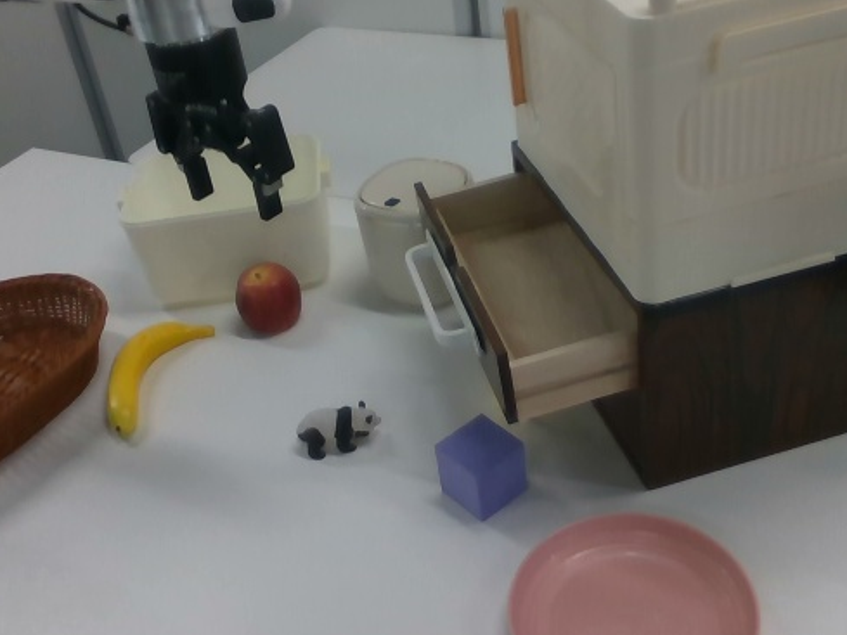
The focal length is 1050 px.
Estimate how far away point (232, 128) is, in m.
0.877
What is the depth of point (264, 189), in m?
0.898
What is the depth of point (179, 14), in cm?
81.3
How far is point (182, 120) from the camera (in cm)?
89.9
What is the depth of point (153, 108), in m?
0.931
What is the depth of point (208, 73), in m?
0.848
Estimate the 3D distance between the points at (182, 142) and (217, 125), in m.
0.054
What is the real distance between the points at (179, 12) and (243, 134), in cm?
12.3
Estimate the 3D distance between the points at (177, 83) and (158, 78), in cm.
2.2
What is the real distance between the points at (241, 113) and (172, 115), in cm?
9.6
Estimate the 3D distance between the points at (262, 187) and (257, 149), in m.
0.043
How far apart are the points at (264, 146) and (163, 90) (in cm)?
9.5
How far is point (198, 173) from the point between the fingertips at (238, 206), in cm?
5.1
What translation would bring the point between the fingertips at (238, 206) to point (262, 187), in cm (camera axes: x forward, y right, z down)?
-5.1, 3.0, -1.3
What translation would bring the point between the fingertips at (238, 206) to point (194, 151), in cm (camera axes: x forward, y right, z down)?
0.5, -4.0, -5.1
